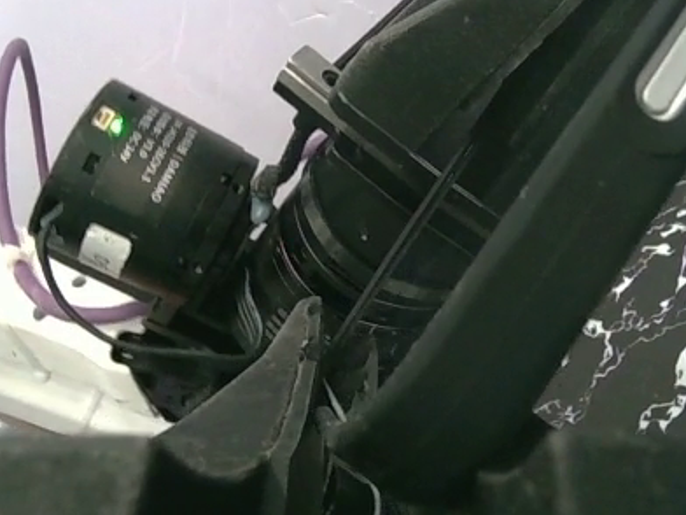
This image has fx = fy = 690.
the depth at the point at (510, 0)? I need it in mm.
109 millimetres
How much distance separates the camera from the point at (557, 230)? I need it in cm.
6.3 centimetres
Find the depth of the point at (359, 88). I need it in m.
0.130 metres
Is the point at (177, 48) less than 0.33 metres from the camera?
No
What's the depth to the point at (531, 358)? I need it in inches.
2.6 inches
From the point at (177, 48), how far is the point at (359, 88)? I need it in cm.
51.4 centimetres
